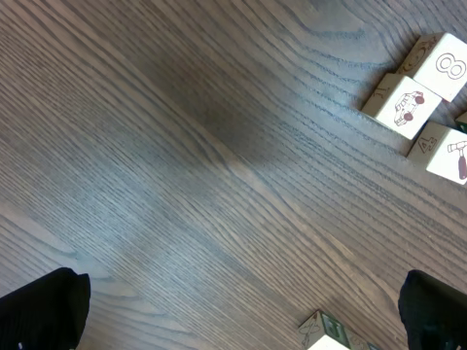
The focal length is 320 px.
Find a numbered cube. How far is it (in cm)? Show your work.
Location: (443, 61)
Opposite edges: (413, 47), (466, 80)
Apparent size = √((466 − 413)² + (80 − 47)²) = 62 px
Physical size ≈ 3.8 cm
Distance from the camera = focal length × physical size ÷ apparent size = 320 × 3.8 ÷ 62 = 19.6 cm
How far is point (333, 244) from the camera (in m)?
0.266
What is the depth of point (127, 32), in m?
0.215
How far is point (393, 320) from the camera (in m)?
0.291
